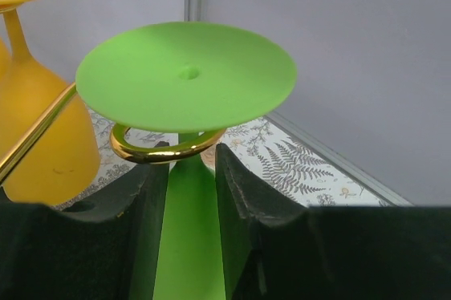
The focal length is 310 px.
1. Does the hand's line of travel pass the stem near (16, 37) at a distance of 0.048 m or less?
No.
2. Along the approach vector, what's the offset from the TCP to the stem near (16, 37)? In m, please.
Around 0.083 m.
